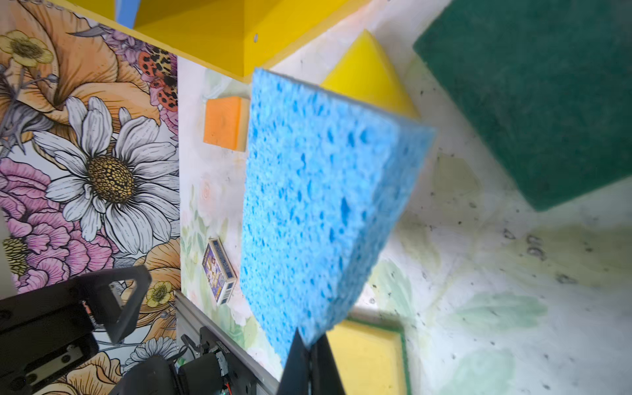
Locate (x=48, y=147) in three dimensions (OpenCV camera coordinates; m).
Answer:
(-0.527, -0.118, 0.445)

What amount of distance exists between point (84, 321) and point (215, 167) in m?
0.27

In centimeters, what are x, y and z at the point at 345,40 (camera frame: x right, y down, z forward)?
(3.2, -14.2, 19.8)

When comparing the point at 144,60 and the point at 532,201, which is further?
the point at 144,60

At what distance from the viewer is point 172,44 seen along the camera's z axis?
24.1 centimetres

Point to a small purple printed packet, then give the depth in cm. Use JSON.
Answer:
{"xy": [219, 272], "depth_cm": 35.6}

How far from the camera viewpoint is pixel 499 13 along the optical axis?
110 mm

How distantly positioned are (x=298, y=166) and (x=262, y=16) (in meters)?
0.28

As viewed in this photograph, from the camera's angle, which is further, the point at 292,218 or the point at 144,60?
the point at 144,60

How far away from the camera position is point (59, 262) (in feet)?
1.50

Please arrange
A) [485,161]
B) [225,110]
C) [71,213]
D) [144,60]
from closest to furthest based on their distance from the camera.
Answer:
[485,161], [225,110], [71,213], [144,60]

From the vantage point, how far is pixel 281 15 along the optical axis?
242 millimetres

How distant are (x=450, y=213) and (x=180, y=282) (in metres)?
0.68

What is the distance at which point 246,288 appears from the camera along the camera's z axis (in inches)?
5.16

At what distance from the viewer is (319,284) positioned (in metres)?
0.07

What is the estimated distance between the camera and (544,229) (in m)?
0.11

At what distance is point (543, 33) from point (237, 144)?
30.1 centimetres

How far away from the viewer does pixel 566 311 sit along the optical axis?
0.11 metres
